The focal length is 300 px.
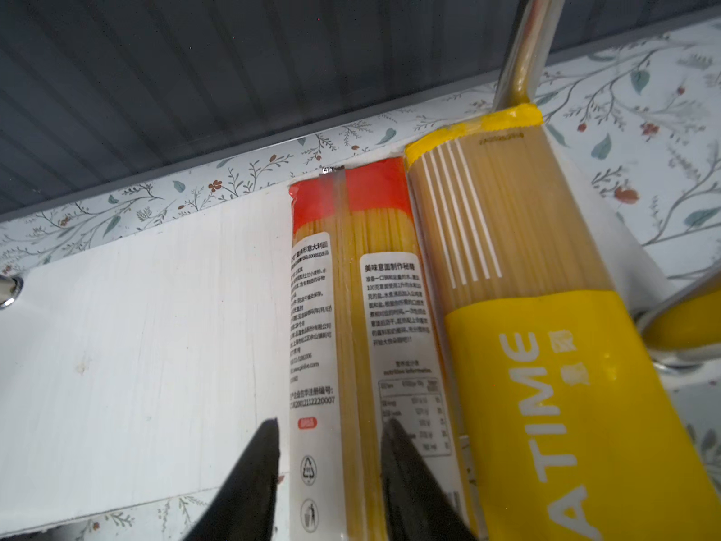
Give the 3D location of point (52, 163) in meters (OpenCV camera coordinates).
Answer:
(-0.455, -0.148, 0.400)

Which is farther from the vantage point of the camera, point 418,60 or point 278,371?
point 418,60

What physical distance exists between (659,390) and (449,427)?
0.08 metres

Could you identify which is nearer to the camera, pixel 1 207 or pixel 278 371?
pixel 278 371

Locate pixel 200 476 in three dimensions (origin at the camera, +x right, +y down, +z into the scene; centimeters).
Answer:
(-9.1, 10.9, 16.5)

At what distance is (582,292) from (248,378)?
18.3cm

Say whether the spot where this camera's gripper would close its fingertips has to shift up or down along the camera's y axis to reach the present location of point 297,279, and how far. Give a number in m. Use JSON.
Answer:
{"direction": "up", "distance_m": 0.043}

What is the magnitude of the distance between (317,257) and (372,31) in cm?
28.3

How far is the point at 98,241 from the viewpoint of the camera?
0.36 m

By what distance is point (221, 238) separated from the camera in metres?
0.24

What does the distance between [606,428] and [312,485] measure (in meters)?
0.12

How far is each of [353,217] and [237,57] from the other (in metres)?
0.28

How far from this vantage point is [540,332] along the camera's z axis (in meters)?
0.14

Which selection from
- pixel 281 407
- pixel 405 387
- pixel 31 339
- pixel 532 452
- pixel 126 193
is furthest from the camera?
pixel 126 193

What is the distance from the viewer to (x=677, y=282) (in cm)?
23.4

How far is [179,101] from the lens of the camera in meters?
0.36

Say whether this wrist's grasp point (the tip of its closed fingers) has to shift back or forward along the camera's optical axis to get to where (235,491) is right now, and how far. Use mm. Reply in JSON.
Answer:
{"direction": "back", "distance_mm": 31}

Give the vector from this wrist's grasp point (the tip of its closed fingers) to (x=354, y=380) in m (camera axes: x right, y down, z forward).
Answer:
(0.007, 0.002, 0.055)

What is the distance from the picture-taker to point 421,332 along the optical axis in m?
0.16

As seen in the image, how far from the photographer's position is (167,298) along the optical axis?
22.1 centimetres

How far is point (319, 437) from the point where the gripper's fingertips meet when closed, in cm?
5.2

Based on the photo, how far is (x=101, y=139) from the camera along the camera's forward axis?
38.3 cm

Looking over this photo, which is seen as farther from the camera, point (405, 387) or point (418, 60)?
point (418, 60)

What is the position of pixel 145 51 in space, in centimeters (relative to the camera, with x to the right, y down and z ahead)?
(-23.8, -22.7, 30.7)

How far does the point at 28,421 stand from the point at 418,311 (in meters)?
0.28

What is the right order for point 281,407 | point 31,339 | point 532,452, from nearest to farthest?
point 532,452
point 281,407
point 31,339

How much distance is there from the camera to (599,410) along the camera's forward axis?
0.426ft
